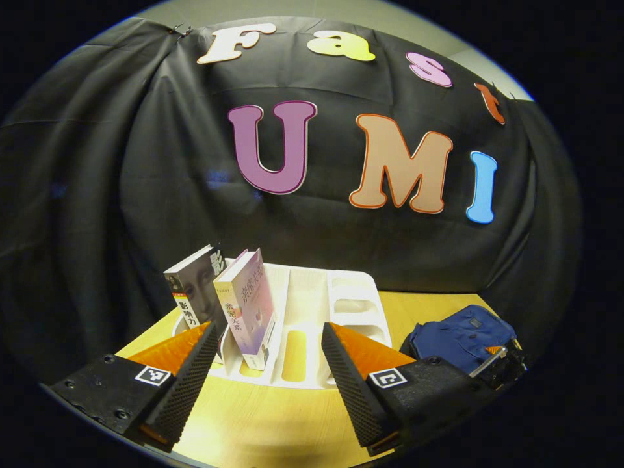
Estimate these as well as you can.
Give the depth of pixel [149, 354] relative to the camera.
approx. 2.6in

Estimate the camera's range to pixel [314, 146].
approx. 20.9in

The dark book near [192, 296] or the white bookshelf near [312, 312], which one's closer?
the dark book

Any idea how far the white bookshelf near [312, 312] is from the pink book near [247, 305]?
approx. 8.8in

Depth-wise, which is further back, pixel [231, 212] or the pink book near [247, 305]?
pixel [231, 212]

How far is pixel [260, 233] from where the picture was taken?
approx. 26.2in

